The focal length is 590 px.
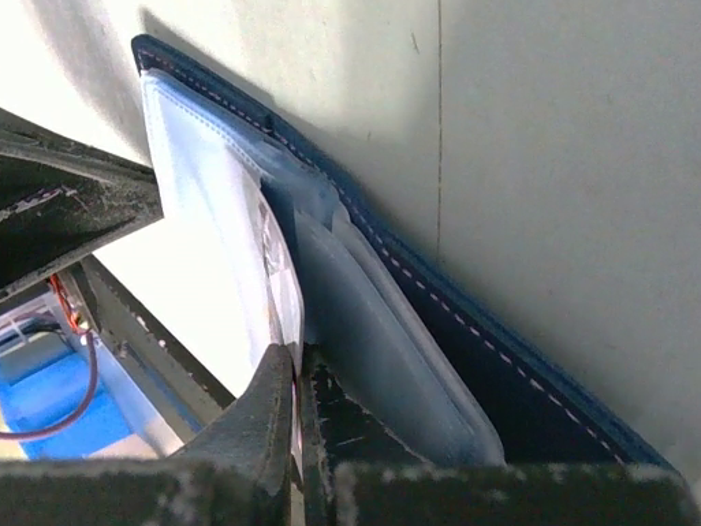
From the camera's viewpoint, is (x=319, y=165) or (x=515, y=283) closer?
(x=515, y=283)

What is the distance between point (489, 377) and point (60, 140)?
0.512 feet

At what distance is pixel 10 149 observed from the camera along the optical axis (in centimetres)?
17.0

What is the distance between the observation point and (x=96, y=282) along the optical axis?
1.302 ft

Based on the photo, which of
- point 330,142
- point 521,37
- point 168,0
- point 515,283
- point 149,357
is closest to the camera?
point 521,37

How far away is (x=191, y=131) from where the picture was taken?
0.147 m

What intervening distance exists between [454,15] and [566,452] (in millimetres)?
71

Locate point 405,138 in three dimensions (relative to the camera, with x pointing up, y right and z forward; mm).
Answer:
(21, 9, 100)

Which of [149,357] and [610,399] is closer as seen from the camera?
[610,399]

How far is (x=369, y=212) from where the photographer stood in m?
0.114

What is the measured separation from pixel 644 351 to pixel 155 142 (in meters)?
0.135

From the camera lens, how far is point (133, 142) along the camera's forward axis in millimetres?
208

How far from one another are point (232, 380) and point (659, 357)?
7.75 inches

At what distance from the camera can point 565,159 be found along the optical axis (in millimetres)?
79

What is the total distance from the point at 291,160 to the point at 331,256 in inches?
0.86

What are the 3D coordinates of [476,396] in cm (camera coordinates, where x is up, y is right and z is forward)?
(-2.5, 2.3, 10.9)

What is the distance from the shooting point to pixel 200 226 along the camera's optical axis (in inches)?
6.94

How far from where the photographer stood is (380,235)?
0.112m

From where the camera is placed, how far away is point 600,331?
0.287 ft

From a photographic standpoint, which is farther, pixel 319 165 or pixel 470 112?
pixel 319 165

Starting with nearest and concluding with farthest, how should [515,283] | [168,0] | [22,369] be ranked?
[515,283] < [168,0] < [22,369]

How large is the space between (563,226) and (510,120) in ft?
0.053

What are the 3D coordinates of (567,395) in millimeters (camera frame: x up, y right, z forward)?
(-21, 34, 95)
